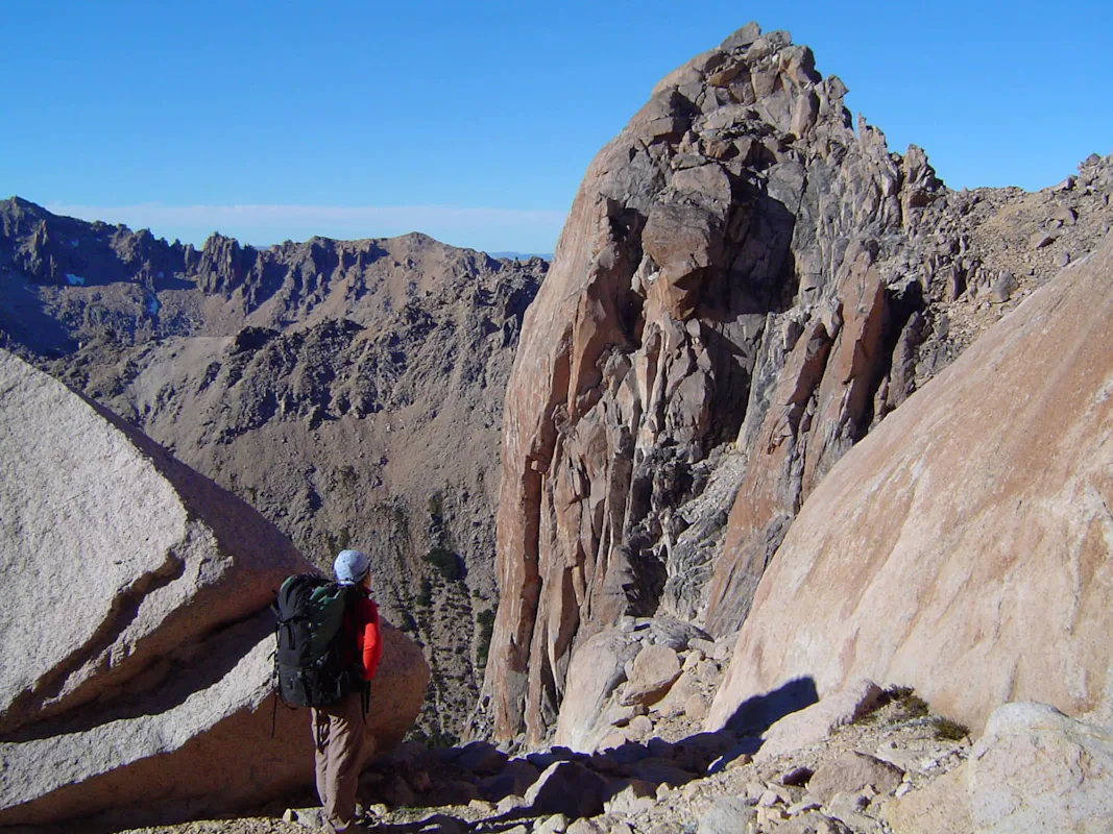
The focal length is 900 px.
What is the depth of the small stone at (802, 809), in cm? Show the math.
Opposite edges: (786, 811), (821, 804)
Actual size: about 23.1 cm
Size in pixels = sqrt((821 - 786)^2 + (811 - 804)^2) = 36 px
Depth = focal length * actual size / size in pixels = 900 * 23.1 / 36 = 577.5 cm
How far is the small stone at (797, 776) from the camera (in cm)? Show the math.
Opposite edges: (782, 775), (811, 777)
Actual size: about 21.3 cm
Size in pixels = sqrt((811 - 782)^2 + (777 - 775)^2) = 29 px
Depth = focal length * actual size / size in pixels = 900 * 21.3 / 29 = 661.0 cm
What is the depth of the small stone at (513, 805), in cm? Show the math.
Opposite edges: (495, 808), (524, 798)
Actual size: about 26.5 cm
Size in pixels = sqrt((524 - 495)^2 + (808 - 798)^2) = 31 px
Depth = focal length * actual size / size in pixels = 900 * 26.5 / 31 = 769.4 cm
